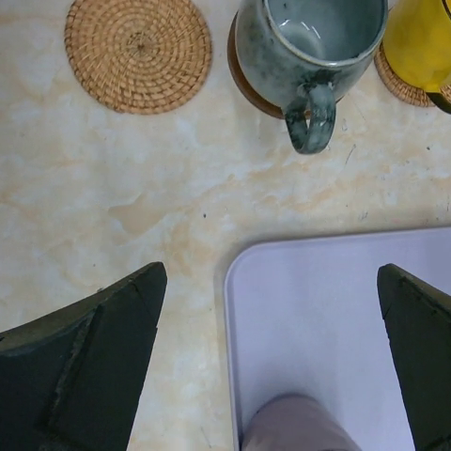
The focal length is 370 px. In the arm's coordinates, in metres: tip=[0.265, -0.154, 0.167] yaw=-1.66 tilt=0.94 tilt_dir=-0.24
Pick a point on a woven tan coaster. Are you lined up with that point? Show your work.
Woven tan coaster: at (138, 54)
Where the gripper would land, going straight down: (237, 259)
Gap right in the image ≈ -0.076 m
Gap up in the image ≈ 0.157 m
Image right, in the arm's axes = (cos(yaw), sin(yaw)) = (cos(-1.66), sin(-1.66)) = (-0.089, -0.996)
Image up, in the arm's axes = (-sin(yaw), cos(yaw)) = (0.996, -0.089)
Move = gap right × image right + gap up × image up = -0.076 × (-0.089, -0.996) + 0.157 × (0.996, -0.089) = (0.163, 0.062) m
Goal = tip + move = (0.265, -0.154) + (0.163, 0.062) = (0.428, -0.092) m
Distance to move = √(0.163² + 0.062²) = 0.174 m
Lined up (within 0.02 m)? 0.174 ≥ 0.02, so no
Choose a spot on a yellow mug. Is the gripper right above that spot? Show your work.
Yellow mug: at (437, 39)
Where the gripper would land, going straight down: (237, 259)
Gap right in the image ≈ 0.133 m
Gap up in the image ≈ 0.155 m
Image right, in the arm's axes = (cos(yaw), sin(yaw)) = (cos(-1.66), sin(-1.66)) = (-0.089, -0.996)
Image up, in the arm's axes = (-sin(yaw), cos(yaw)) = (0.996, -0.089)
Move = gap right × image right + gap up × image up = 0.133 × (-0.089, -0.996) + 0.155 × (0.996, -0.089) = (0.143, -0.146) m
Goal = tip + move = (0.265, -0.154) + (0.143, -0.146) = (0.408, -0.300) m
Distance to move = √(0.143² + (-0.146)²) = 0.204 m
Lined up (within 0.02 m)? 0.204 ≥ 0.02, so no
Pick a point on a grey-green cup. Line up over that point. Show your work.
Grey-green cup: at (303, 79)
Where the gripper would land, going straight down: (237, 259)
Gap right in the image ≈ 0.033 m
Gap up in the image ≈ 0.113 m
Image right, in the arm's axes = (cos(yaw), sin(yaw)) = (cos(-1.66), sin(-1.66)) = (-0.089, -0.996)
Image up, in the arm's axes = (-sin(yaw), cos(yaw)) = (0.996, -0.089)
Move = gap right × image right + gap up × image up = 0.033 × (-0.089, -0.996) + 0.113 × (0.996, -0.089) = (0.110, -0.043) m
Goal = tip + move = (0.265, -0.154) + (0.110, -0.043) = (0.375, -0.197) m
Distance to move = √(0.110² + (-0.043)²) = 0.118 m
Already lined up (within 0.02 m)? 0.118 ≥ 0.02, so no
